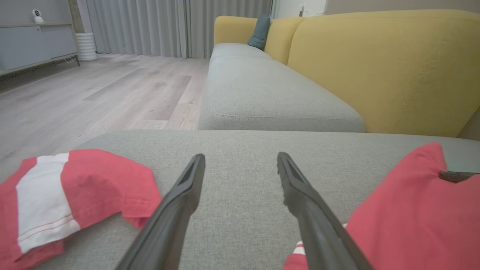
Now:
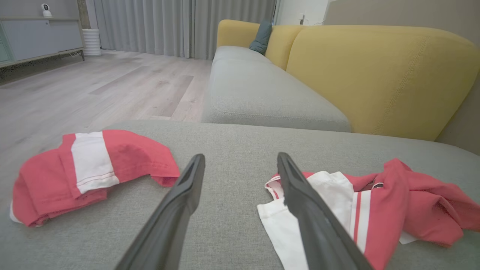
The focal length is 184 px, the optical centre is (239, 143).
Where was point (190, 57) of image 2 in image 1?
[188, 56]
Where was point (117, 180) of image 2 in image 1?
[76, 227]
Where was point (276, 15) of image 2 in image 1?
[274, 9]
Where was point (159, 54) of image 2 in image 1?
[156, 55]
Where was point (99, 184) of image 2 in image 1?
[49, 236]
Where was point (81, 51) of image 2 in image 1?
[76, 57]
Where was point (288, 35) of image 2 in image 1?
[288, 27]
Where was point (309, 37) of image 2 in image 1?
[311, 28]
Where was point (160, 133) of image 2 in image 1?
[145, 148]
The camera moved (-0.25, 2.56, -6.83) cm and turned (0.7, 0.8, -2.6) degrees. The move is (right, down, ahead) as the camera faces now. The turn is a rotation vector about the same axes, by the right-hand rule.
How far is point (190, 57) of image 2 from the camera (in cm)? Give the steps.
In image 1: (188, 56)
Lens distortion: small
With the camera's turn undone = (188, 56) rotated by (-0.7, -0.8, 2.6) degrees = (189, 56)
Disparity in x = 189 - 190 = -1 px, too small to triangulate
Depth: about 343.6 cm
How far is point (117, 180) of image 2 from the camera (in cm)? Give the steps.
In image 1: (76, 227)
Lens distortion: too large to triangulate
Depth: about 23.0 cm
